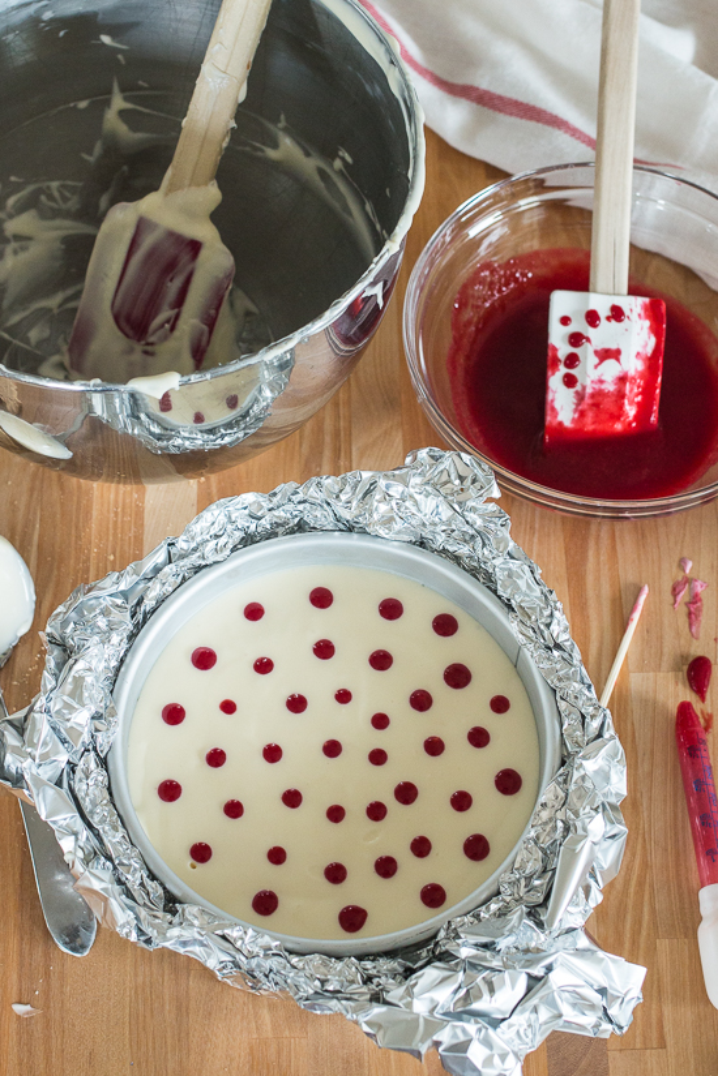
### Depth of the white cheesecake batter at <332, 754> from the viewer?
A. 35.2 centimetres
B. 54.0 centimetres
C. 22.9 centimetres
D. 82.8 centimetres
D

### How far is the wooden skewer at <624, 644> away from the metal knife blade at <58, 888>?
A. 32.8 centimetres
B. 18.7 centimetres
A

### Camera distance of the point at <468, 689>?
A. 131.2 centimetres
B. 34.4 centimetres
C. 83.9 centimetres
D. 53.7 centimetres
C

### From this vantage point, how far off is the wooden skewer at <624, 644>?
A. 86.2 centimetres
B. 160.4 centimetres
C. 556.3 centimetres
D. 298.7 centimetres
A

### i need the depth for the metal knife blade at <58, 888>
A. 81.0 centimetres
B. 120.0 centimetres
A

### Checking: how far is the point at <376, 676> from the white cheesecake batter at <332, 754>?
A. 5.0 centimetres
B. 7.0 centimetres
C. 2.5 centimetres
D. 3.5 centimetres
A

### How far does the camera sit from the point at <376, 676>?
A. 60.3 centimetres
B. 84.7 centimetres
B

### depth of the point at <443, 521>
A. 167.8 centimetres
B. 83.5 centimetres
B

